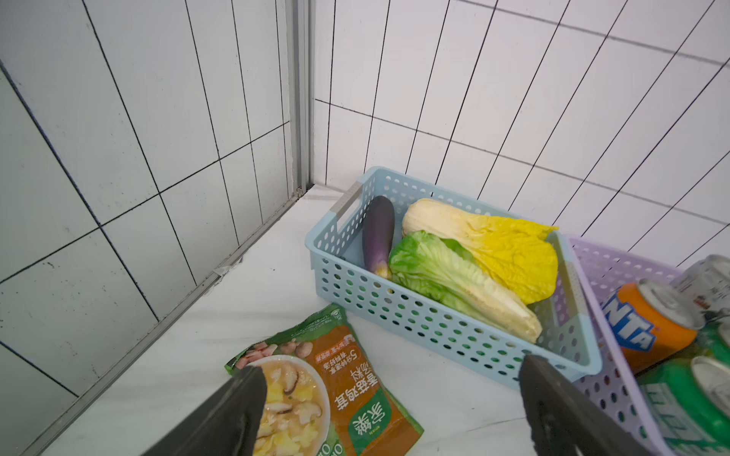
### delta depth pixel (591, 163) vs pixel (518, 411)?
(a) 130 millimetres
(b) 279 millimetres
a

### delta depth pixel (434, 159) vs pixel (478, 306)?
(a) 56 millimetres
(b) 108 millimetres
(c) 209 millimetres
c

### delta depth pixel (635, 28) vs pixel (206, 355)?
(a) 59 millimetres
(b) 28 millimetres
a

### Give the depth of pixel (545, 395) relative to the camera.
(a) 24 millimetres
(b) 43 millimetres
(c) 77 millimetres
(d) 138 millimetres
c

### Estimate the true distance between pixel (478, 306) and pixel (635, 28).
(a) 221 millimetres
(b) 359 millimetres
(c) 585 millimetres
b

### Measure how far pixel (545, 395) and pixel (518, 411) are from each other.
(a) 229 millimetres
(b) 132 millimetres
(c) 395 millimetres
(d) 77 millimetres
a

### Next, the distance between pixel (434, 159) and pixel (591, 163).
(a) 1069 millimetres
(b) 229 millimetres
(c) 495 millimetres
b

